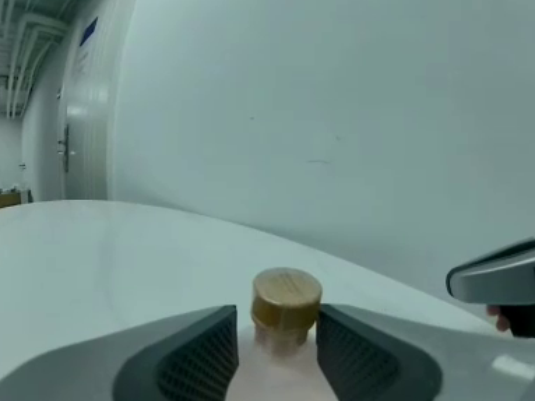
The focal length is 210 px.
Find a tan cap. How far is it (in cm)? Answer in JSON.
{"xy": [285, 295], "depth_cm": 8.3}
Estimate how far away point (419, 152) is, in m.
0.306
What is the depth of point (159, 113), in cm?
55.6
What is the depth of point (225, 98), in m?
0.452
